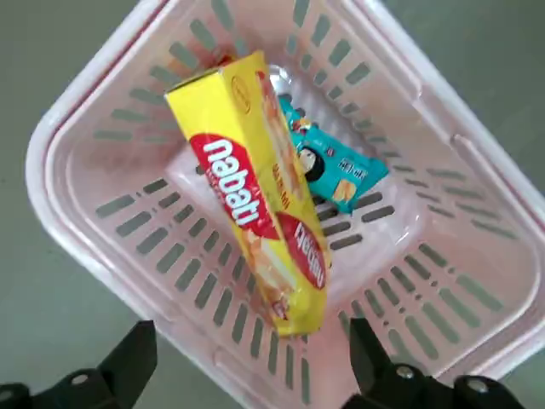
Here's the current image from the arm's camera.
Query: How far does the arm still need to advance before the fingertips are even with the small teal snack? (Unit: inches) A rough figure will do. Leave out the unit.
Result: 5
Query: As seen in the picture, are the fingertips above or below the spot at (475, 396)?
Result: above
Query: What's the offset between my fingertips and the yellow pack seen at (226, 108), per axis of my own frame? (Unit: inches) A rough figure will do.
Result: left: 1 / up: 4 / forward: 1
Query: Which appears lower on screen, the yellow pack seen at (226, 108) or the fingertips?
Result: the fingertips
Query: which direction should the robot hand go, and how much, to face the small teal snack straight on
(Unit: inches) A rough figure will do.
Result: right: 3 / up: 3
